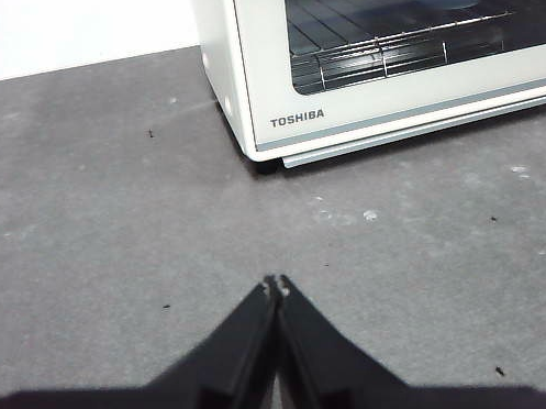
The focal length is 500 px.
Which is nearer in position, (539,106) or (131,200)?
(131,200)

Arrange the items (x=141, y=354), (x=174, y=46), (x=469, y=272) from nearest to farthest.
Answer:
(x=141, y=354), (x=469, y=272), (x=174, y=46)

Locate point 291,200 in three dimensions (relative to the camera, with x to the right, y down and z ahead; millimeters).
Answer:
(14, -3, 376)

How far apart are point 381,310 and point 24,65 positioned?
61.9 centimetres

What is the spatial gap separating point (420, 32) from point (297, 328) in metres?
0.321

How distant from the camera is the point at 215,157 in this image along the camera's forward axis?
443mm

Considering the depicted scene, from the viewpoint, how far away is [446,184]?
372 millimetres

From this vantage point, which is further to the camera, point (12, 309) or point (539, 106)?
point (539, 106)

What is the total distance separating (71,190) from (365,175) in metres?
0.245

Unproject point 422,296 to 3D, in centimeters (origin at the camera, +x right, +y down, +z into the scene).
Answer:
(8.5, 5.2, 28.5)

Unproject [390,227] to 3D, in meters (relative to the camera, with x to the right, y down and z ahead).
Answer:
(0.080, 0.015, 0.338)

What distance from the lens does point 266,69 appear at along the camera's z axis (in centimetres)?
34.5

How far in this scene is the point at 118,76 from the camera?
2.142 feet

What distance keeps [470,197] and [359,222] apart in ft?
0.271

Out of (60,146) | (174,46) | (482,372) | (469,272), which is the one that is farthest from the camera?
(174,46)

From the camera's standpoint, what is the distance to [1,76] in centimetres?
68.2

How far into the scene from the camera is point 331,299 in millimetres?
290

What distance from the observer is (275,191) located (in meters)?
0.389

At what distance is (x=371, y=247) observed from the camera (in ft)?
1.060

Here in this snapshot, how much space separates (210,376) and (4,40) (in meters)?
0.713

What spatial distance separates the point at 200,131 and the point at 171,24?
28.8cm

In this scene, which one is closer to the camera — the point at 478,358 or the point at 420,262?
the point at 478,358

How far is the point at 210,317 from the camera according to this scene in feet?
0.951
